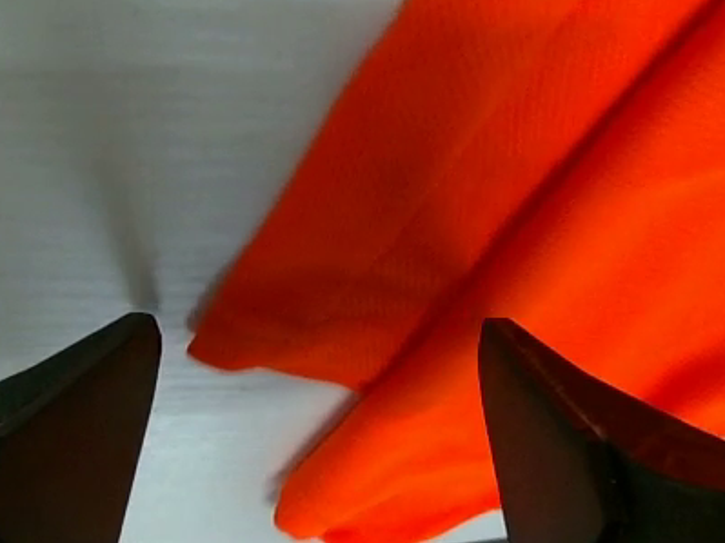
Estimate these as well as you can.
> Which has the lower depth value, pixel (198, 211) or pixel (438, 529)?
pixel (198, 211)
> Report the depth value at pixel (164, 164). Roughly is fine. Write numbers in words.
twelve centimetres
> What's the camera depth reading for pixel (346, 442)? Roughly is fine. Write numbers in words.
twenty centimetres
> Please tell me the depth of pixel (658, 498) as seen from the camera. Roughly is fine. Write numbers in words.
six centimetres
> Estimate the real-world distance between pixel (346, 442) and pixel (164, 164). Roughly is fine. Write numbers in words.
eleven centimetres
